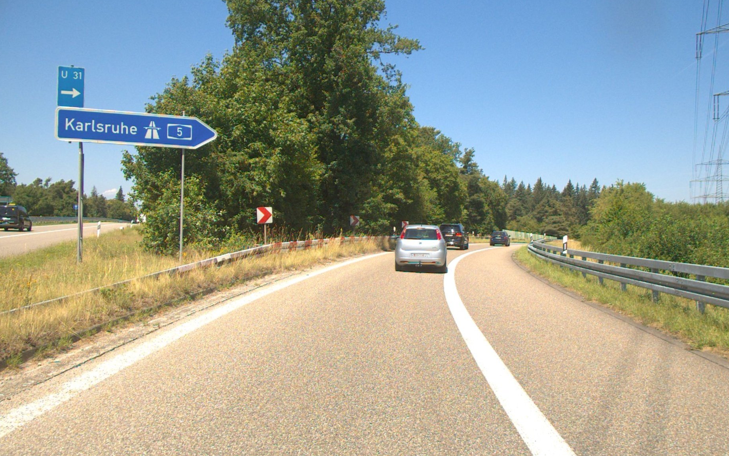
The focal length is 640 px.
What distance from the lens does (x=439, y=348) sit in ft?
24.9

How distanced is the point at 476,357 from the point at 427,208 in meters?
67.2

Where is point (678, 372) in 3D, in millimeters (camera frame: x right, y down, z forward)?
(3354, 1470, 6780)

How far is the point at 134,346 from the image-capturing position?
282 inches

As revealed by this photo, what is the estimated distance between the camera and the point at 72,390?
216 inches

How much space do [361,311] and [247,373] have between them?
443 cm

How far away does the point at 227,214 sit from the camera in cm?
2405

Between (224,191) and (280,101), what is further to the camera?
(280,101)

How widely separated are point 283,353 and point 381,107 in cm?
2858

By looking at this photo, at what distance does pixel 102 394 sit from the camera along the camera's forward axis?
17.7 feet

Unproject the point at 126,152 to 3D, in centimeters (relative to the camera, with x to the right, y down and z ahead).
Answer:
(-784, -238, 2118)

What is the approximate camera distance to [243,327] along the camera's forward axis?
865cm

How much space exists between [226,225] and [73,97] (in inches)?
263

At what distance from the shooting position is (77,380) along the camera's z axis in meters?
5.73

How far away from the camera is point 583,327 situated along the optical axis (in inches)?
379

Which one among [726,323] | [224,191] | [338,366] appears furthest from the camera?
[224,191]

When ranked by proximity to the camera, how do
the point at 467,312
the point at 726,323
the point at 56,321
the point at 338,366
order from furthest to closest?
the point at 467,312, the point at 726,323, the point at 56,321, the point at 338,366

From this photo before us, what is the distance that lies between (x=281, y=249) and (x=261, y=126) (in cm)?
949

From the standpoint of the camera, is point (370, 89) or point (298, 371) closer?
point (298, 371)

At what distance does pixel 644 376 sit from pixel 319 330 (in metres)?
4.11

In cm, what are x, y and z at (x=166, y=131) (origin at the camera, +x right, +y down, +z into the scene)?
(-532, -247, 1724)

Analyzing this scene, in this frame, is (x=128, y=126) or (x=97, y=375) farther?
(x=128, y=126)

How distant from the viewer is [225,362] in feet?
21.6
